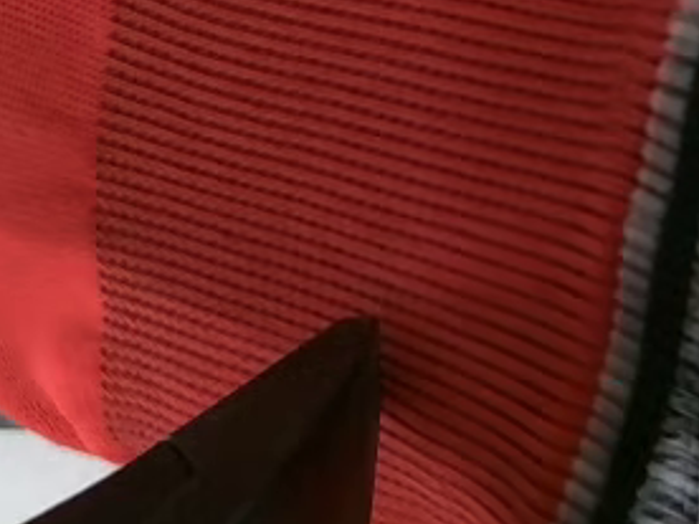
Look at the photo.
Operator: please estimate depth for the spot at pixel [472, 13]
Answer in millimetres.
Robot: ~100 mm.
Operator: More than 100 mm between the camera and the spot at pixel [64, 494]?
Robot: Yes.
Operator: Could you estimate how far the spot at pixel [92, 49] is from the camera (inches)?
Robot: ~4.9 in.
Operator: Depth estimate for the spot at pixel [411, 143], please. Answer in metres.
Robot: ~0.104 m.
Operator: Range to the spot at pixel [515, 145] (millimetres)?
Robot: ~98 mm.
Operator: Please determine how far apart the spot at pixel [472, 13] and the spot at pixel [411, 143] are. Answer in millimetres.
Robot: ~15 mm.
